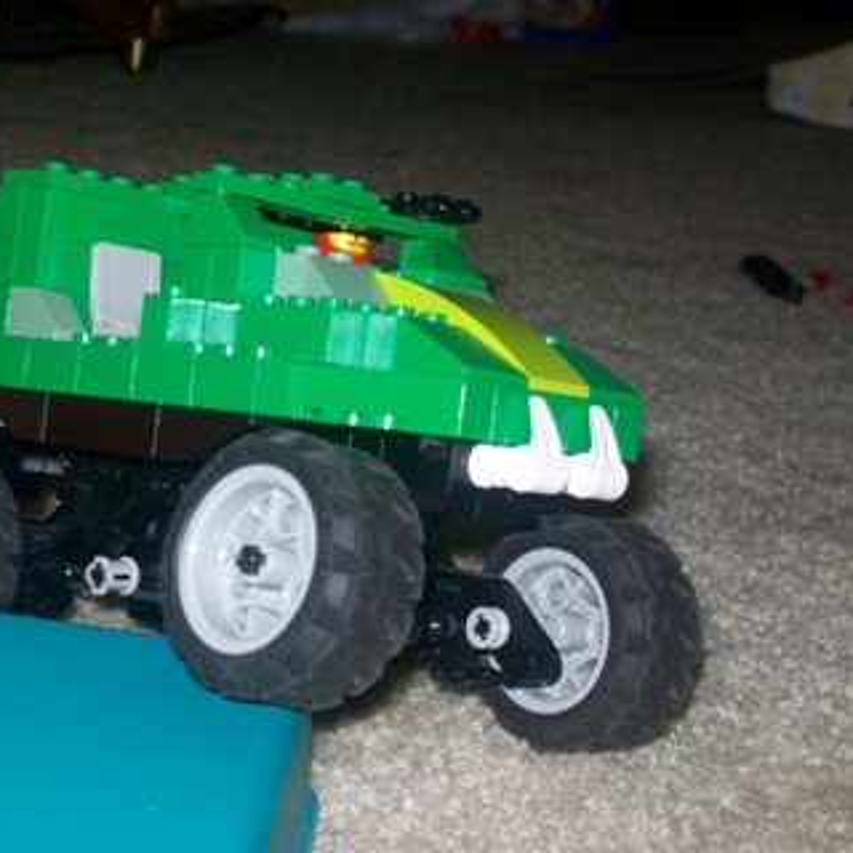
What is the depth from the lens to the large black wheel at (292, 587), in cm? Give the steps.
Edges: (291, 429), (291, 708)
Physical size parallel to the image plane ≈ 4.5 cm
Size in pixels = 708 - 429 = 279 px
Focal length ≈ 2300 px
Distance = focal length · physical size / size in pixels = 2300 · 4.5 / 279 = 37.1 cm
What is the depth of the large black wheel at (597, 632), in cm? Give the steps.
Edges: (591, 517), (591, 752)
Physical size parallel to the image plane ≈ 4.4 cm
Size in pixels = 752 - 517 = 235 px
Distance = focal length · physical size / size in pixels = 2300 · 4.4 / 235 = 43.1 cm
